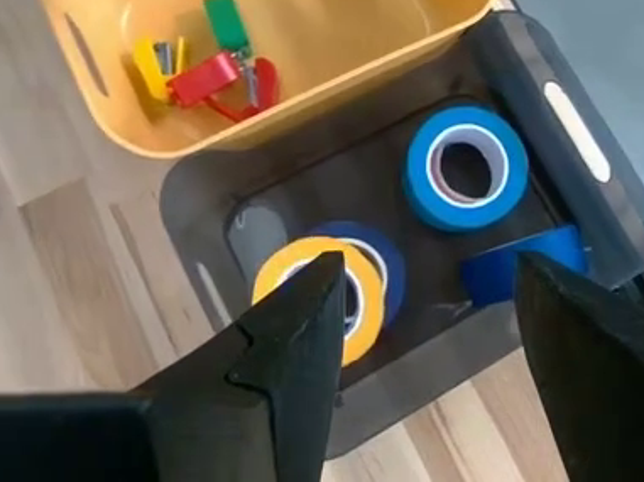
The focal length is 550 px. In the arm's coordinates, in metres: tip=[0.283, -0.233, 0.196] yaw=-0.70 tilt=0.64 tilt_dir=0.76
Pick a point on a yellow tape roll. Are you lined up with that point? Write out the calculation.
Yellow tape roll: pixel (367, 295)
Going straight down, the gripper lands at: (382, 304)
Offset right in the picture ≈ -0.006 m
Offset up in the picture ≈ 0.004 m
Picture right, in the arm's axes = (cos(yaw), sin(yaw)) = (cos(-0.70), sin(-0.70)) = (0.765, -0.644)
Picture up, in the arm's axes = (-sin(yaw), cos(yaw)) = (0.644, 0.765)
Move = offset right · picture right + offset up · picture up = -0.006 · (0.765, -0.644) + 0.004 · (0.644, 0.765) = (-0.002, 0.007) m
Goal = tip + move = (0.283, -0.233) + (-0.002, 0.007) = (0.281, -0.226) m
Distance to move = √((-0.002)² + 0.007²) = 0.007 m
Lined up (within 0.02 m)? 0.007 < 0.02, so yes
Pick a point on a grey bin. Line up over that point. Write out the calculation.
Grey bin: pixel (577, 195)
Going straight down, the gripper lands at: (382, 304)
Offset right in the picture ≈ 0.109 m
Offset up in the picture ≈ 0.059 m
Picture right, in the arm's axes = (cos(yaw), sin(yaw)) = (cos(-0.70), sin(-0.70)) = (0.765, -0.644)
Picture up, in the arm's axes = (-sin(yaw), cos(yaw)) = (0.644, 0.765)
Move = offset right · picture right + offset up · picture up = 0.109 · (0.765, -0.644) + 0.059 · (0.644, 0.765) = (0.121, -0.025) m
Goal = tip + move = (0.283, -0.233) + (0.121, -0.025) = (0.404, -0.258) m
Distance to move = √(0.121² + (-0.025)²) = 0.124 m
Lined up already (within 0.02 m)? 0.124 ≥ 0.02, so no
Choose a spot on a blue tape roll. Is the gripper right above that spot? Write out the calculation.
Blue tape roll: pixel (465, 164)
Going straight down, the gripper lands at: (382, 304)
Offset right in the picture ≈ 0.049 m
Offset up in the picture ≈ 0.078 m
Picture right, in the arm's axes = (cos(yaw), sin(yaw)) = (cos(-0.70), sin(-0.70)) = (0.765, -0.644)
Picture up, in the arm's axes = (-sin(yaw), cos(yaw)) = (0.644, 0.765)
Move = offset right · picture right + offset up · picture up = 0.049 · (0.765, -0.644) + 0.078 · (0.644, 0.765) = (0.088, 0.028) m
Goal = tip + move = (0.283, -0.233) + (0.088, 0.028) = (0.371, -0.205) m
Distance to move = √(0.088² + 0.028²) = 0.092 m
Lined up (within 0.02 m)? 0.092 ≥ 0.02, so no
